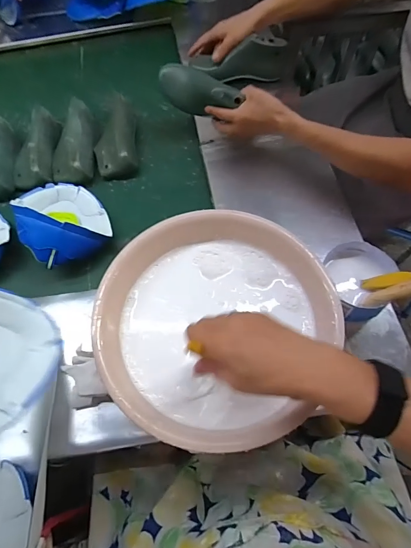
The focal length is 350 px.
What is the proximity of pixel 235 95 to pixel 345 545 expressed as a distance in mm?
666

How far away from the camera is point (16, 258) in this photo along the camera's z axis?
0.665m

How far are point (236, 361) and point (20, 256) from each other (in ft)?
1.734

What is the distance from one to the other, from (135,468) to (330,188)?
58.2 cm

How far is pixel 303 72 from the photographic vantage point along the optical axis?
142.2 cm

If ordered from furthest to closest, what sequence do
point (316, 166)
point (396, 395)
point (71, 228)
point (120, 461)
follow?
point (316, 166) → point (71, 228) → point (120, 461) → point (396, 395)

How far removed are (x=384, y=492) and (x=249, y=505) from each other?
7.10 inches

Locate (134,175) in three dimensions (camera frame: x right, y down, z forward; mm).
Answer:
(-153, -212, 749)

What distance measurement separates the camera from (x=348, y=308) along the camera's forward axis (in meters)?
0.478

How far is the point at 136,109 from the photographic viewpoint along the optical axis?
850 millimetres

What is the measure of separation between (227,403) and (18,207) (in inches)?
18.67

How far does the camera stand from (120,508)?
49.1 centimetres

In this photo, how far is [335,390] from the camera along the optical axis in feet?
0.942

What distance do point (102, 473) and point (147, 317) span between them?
24.9 cm

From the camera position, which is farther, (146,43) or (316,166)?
(146,43)

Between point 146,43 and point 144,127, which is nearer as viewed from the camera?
point 144,127

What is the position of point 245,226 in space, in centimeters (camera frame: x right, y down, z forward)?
(6.0, -7.0, 51.7)

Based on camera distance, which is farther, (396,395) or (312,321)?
(312,321)

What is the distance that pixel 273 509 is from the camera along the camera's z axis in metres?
0.416

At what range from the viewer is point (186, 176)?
753 millimetres

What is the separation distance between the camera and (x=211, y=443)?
0.374 metres

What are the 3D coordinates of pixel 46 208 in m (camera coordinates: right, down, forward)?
(-0.320, -0.131, 0.702)

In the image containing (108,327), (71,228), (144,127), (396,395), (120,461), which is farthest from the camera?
(144,127)
